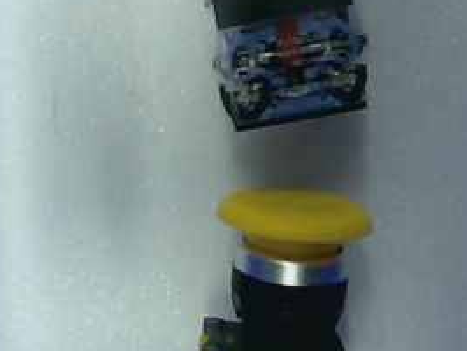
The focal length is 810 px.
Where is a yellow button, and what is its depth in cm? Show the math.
Pixel: (288, 214)
Opposite edges: (218, 215), (369, 218)
Span in the image = √((369 − 218)² + (218 − 215)²) = 151 px
Physical span ≈ 3.7 cm
Distance = focal length × physical span ÷ span in the image = 810 × 3.7 ÷ 151 = 19.8 cm
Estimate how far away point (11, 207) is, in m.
0.226
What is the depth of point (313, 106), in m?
0.192
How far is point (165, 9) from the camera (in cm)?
22.1
